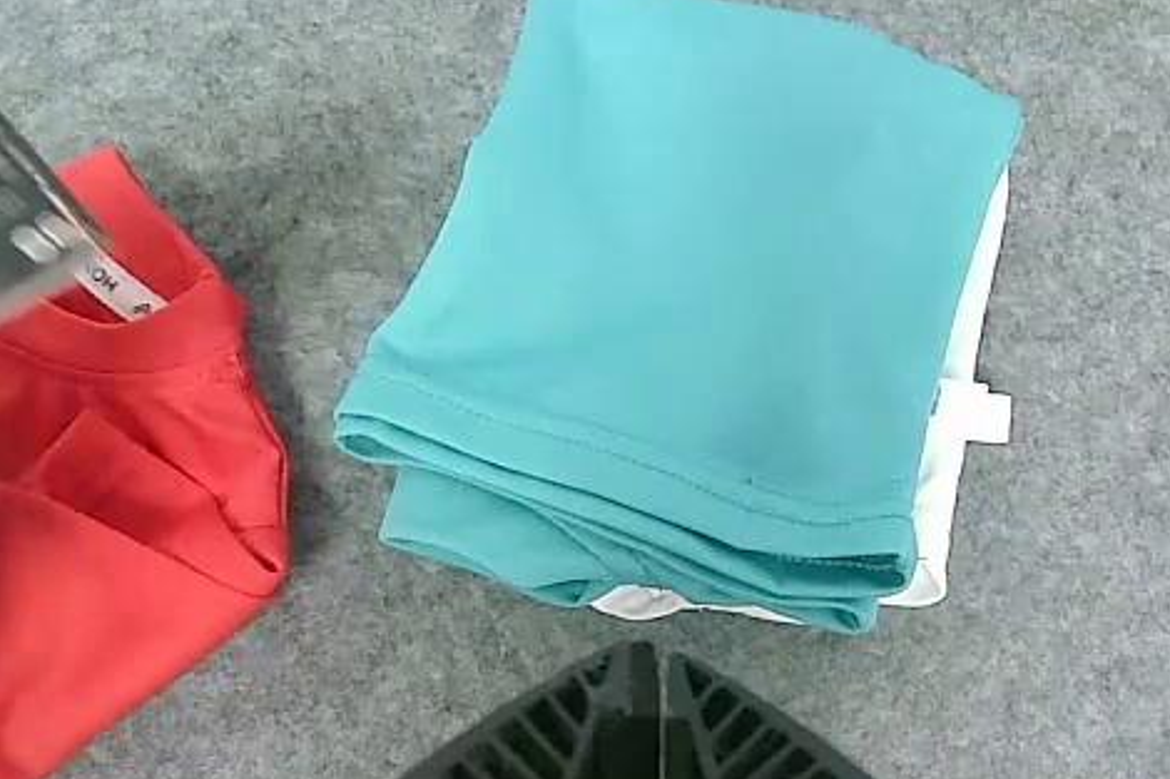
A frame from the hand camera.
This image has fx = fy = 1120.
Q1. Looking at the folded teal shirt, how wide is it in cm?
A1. 15.9 centimeters

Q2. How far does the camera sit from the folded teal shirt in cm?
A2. 29.6 centimeters

